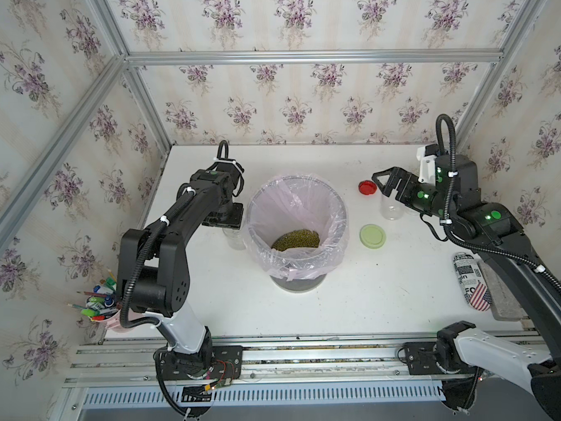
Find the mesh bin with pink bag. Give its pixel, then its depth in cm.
(296, 230), 95.2 cm
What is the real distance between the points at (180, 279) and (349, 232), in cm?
37.2
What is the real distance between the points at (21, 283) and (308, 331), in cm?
64.2
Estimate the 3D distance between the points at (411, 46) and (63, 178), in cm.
105.5
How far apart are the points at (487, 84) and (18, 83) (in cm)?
129.4
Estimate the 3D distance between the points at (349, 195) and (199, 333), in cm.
63.6
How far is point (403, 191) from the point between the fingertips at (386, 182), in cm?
10.9
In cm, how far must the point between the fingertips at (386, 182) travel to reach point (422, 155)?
11.1
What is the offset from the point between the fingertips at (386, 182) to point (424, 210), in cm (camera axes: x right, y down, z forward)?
4.2, 5.4, -12.5
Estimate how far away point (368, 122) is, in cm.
120.5
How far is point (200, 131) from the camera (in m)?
1.22
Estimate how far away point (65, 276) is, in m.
0.74
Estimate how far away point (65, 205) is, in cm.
74.5
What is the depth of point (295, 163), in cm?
119.2
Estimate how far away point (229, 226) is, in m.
0.80
